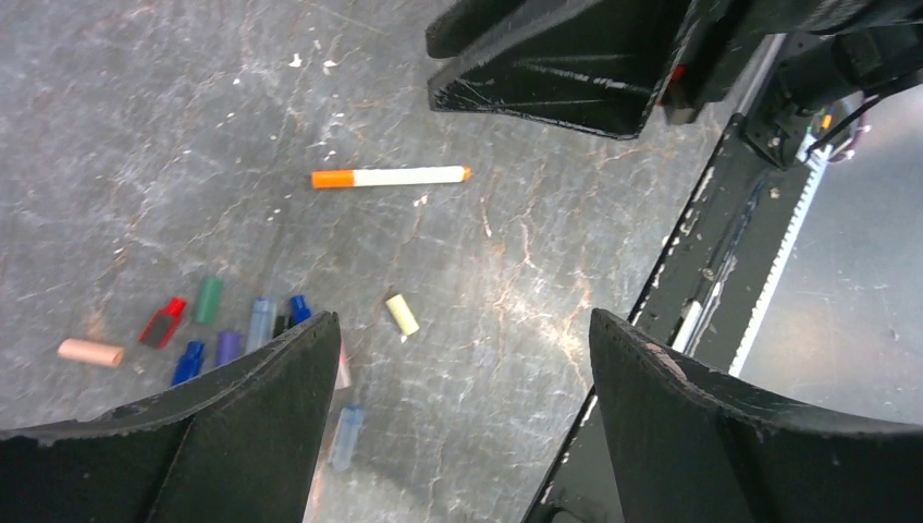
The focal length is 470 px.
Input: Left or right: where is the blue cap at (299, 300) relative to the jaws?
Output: Left.
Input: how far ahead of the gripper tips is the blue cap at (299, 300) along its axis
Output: Roughly 11.1 centimetres.
